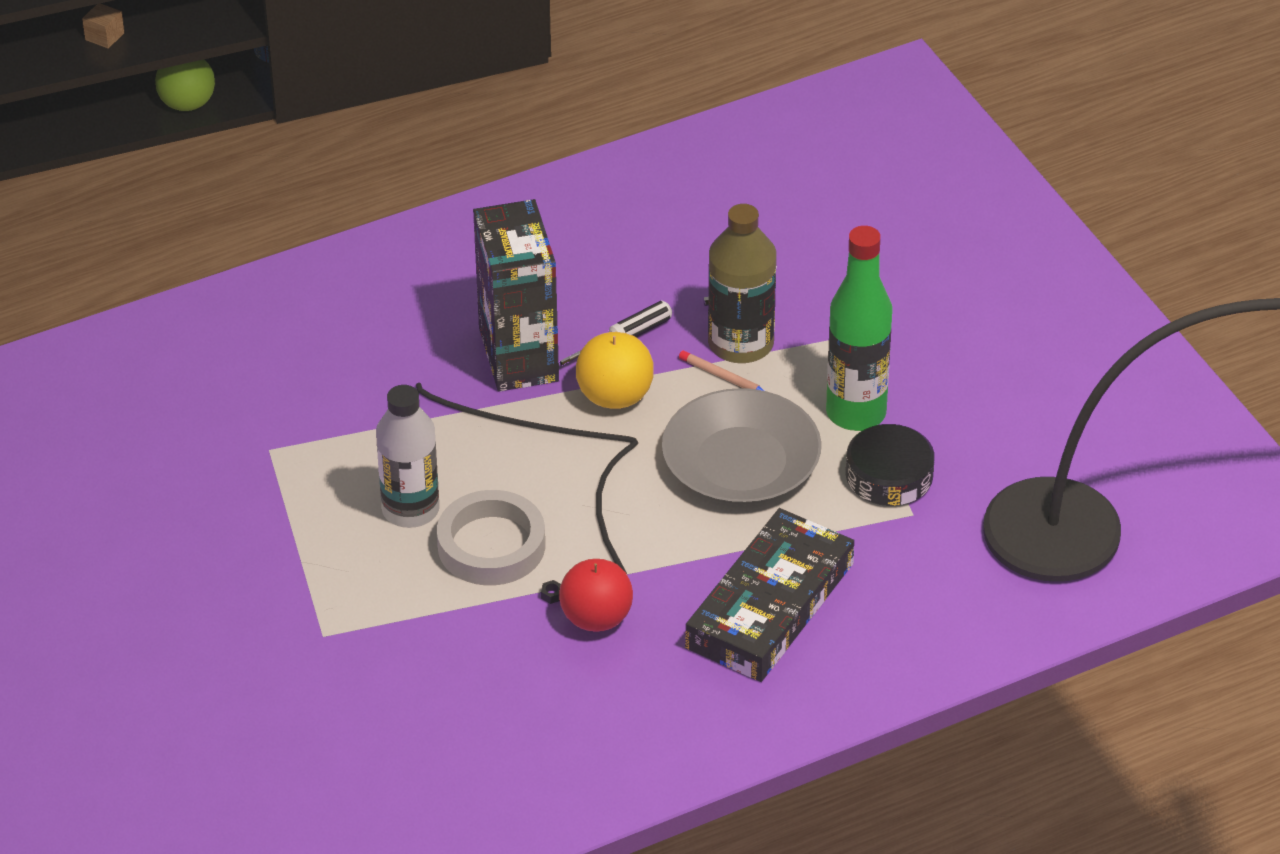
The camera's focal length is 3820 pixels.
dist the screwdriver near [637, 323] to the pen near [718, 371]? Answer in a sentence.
The straight-line distance between the screwdriver near [637, 323] and the pen near [718, 371] is 0.10 meters.
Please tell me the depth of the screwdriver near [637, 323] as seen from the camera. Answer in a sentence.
Along the camera's viewing axis, the screwdriver near [637, 323] is 3.83 meters out.
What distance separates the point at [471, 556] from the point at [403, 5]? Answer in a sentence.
The point at [471, 556] and the point at [403, 5] sit about 1.92 meters from each other.
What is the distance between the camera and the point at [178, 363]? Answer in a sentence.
The depth of the point at [178, 363] is 3.82 meters.
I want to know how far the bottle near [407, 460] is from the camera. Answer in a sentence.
Seen from the camera, the bottle near [407, 460] lies at a depth of 3.60 meters.
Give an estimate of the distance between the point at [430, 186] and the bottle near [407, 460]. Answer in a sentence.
The direct distance between the point at [430, 186] and the bottle near [407, 460] works out to 1.80 meters.
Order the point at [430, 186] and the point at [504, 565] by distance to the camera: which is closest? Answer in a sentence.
For the point at [430, 186] versus the point at [504, 565], closer to the camera is the point at [504, 565].
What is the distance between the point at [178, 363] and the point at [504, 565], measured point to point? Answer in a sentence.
Taking depth into account, the point at [178, 363] and the point at [504, 565] are 0.45 meters apart.
